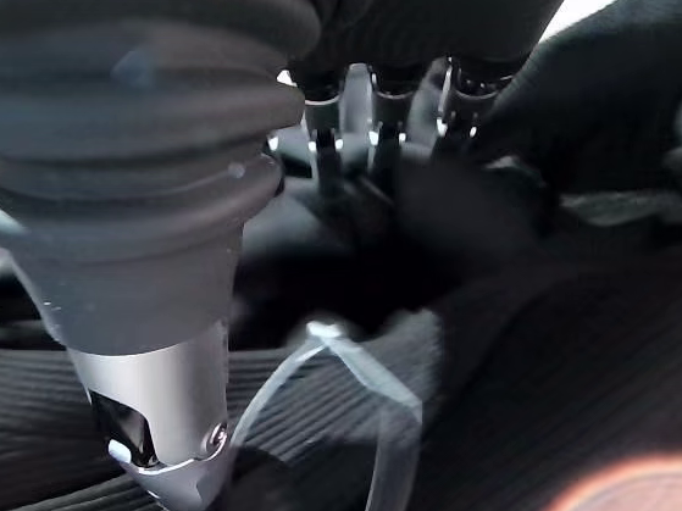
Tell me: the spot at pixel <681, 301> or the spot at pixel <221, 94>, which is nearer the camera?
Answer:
The spot at pixel <221, 94>
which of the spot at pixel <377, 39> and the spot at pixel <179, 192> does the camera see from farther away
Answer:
The spot at pixel <377, 39>
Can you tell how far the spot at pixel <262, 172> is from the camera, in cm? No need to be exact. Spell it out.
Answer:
Six centimetres
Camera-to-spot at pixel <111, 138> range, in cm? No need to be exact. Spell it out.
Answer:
Four centimetres
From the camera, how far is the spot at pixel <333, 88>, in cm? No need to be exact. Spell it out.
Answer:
Thirteen centimetres
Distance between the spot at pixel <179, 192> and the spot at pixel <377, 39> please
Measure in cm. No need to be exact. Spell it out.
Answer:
Five centimetres
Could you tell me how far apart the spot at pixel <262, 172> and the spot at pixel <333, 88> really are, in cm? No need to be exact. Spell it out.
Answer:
Eight centimetres
